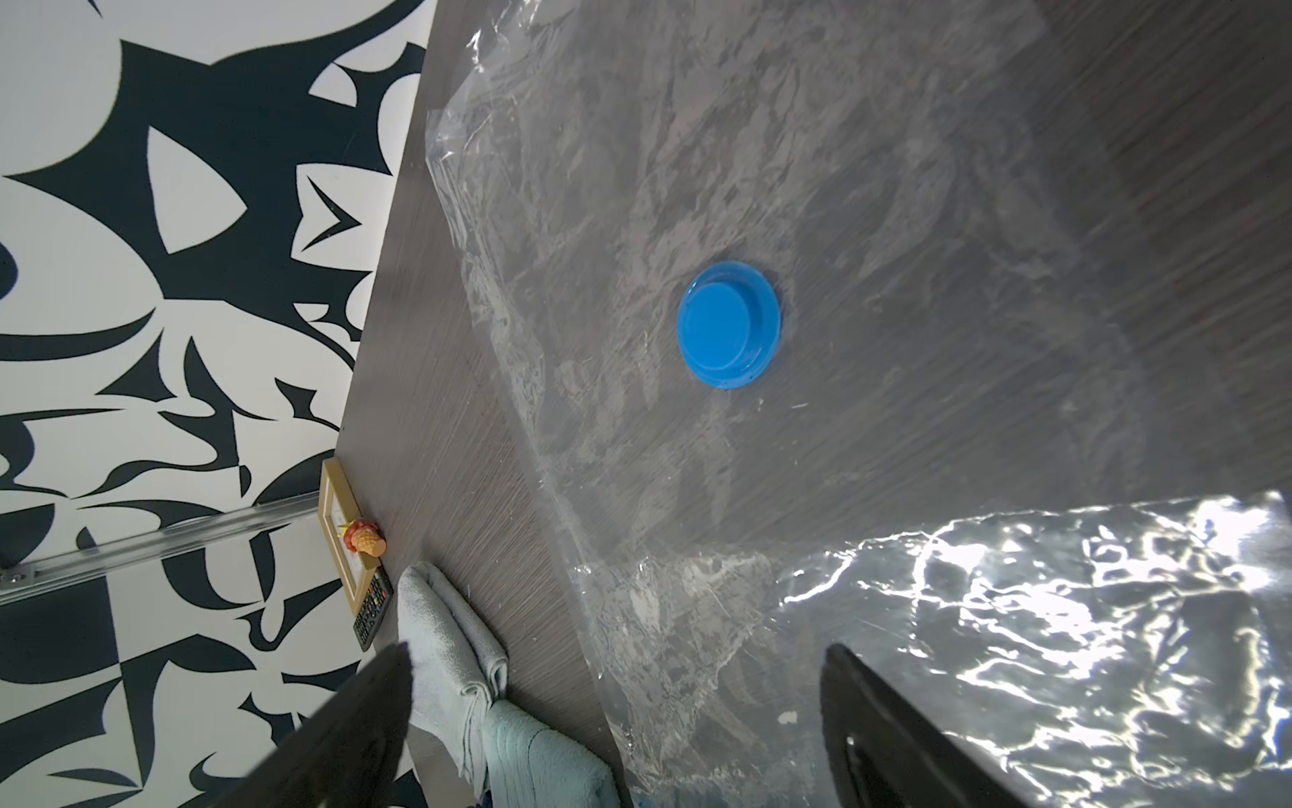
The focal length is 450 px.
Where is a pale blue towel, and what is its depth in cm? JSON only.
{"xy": [545, 772], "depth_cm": 35.1}
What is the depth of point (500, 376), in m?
0.368
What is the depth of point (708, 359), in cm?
20.6
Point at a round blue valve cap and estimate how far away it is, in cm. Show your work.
Location: (729, 315)
Opposite edges: (677, 324), (780, 324)
Size in the image = 780 - 677 = 103 px
Physical size ~ 4.6 cm
Depth = focal length * physical size / size in the image = 450 * 4.6 / 103 = 20.1 cm
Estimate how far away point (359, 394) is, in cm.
64.3
